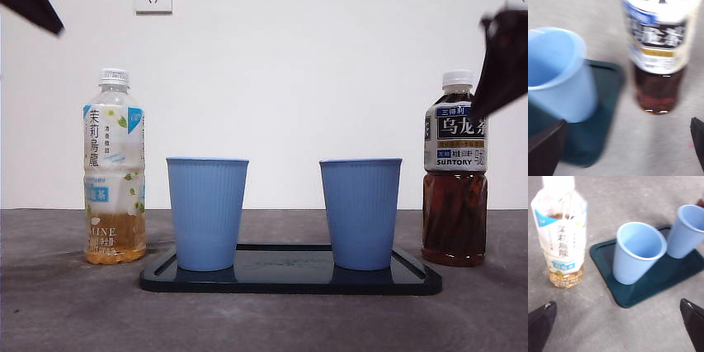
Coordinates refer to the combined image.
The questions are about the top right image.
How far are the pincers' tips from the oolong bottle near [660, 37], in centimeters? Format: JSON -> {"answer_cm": 7.0}
